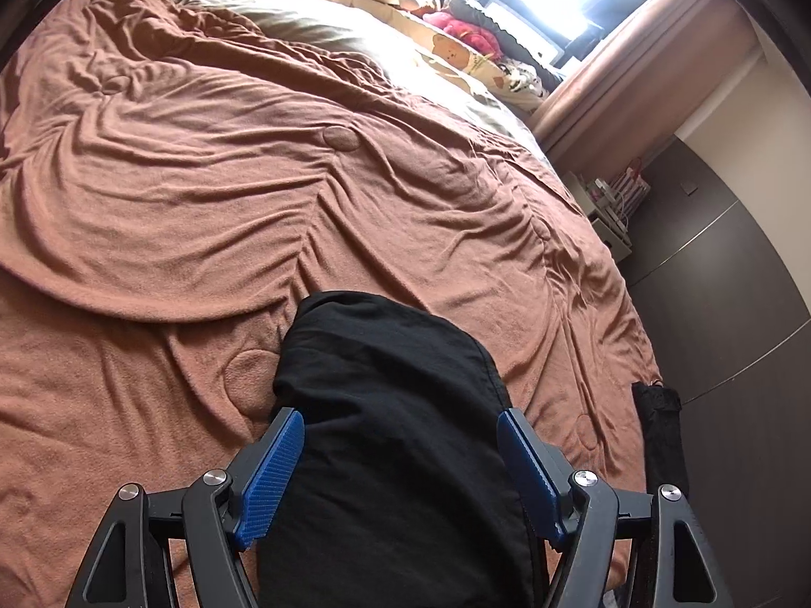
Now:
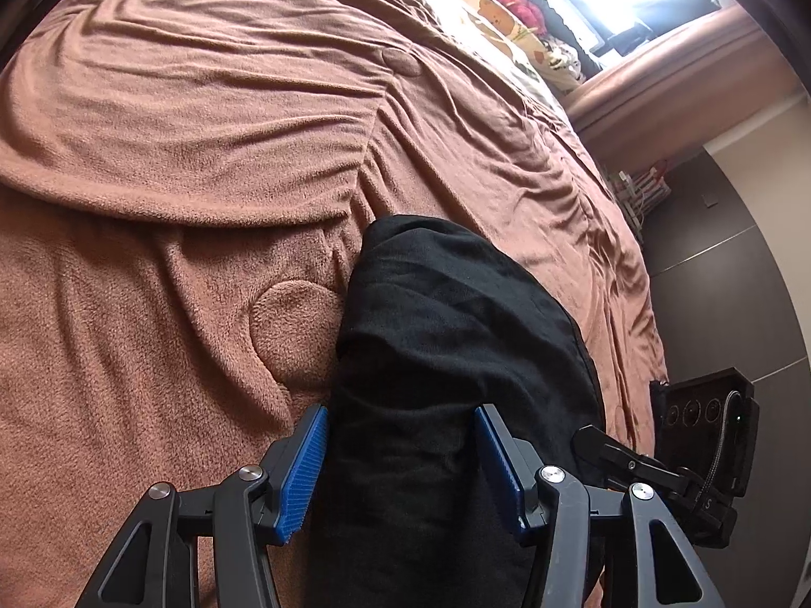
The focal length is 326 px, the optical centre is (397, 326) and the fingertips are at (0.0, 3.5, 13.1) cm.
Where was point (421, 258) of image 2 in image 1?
[322, 326]
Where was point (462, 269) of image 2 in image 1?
[358, 328]
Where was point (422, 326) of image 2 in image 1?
[313, 373]
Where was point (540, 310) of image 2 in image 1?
[445, 349]
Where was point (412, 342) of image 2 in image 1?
[305, 383]
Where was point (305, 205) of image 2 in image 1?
[254, 296]
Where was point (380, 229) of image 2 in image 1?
[303, 308]
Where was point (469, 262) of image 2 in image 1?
[369, 321]
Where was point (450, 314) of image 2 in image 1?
[338, 362]
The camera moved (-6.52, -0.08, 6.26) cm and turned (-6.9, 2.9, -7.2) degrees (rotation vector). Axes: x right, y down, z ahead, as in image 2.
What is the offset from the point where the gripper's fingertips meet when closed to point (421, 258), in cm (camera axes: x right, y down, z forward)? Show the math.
Same point in image 1: (322, 326)
Lens distortion: small
With the camera's turn undone = (322, 326) rotated by (6.9, -2.9, 7.2) degrees = (307, 276)
Shift in x = 307 − 421 = -114 px
Pixels from centre = 307 − 397 = -90 px
Depth = (focal length × move right − pixels from centre × move ahead) / shift = (326 × (-6.52) − (-90) × 6.26) / (-114) = (-2125.52 − (-563.4)) / (-114) = -1562.12 / (-114) = 13.7 cm
Right of the camera = (x − centre x) × depth / focal length = (421 − 397) × 13.7 / 326 = 1.0 cm
Down from the camera = (y − centre y) × depth / focal length = (258 − 326) × 13.7 / 326 = -2.9 cm
From the fingertips = (right, down, depth) − fingertips = (1.0, -2.9, 13.7) − (0.0, 3.5, 13.1) = (1.0, -6.4, 0.6) cm
Would the fingertips close on that exact spot? no
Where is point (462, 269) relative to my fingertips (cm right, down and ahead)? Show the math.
Same point in image 1: (358, 328)
Lens distortion: small
With the camera's turn undone = (358, 328) rotated by (6.9, -2.9, 7.2) degrees = (343, 282)
Shift in x = 343 − 462 = -119 px
Pixels from centre = 343 − 397 = -54 px
Depth = (focal length × move right − pixels from centre × move ahead) / shift = (326 × (-6.52) − (-54) × 6.26) / (-119) = (-2125.52 − (-338.04)) / (-119) = -1787.48 / (-119) = 15.0 cm
Right of the camera = (x − centre x) × depth / focal length = (462 − 397) × 15.0 / 326 = 3.0 cm
Down from the camera = (y − centre y) × depth / focal length = (269 − 326) × 15.0 / 326 = -2.6 cm
From the fingertips = (right, down, depth) − fingertips = (3.0, -2.6, 15.0) − (0.0, 3.5, 13.1) = (3.0, -6.1, 1.9) cm
Would the fingertips close on that exact spot? no
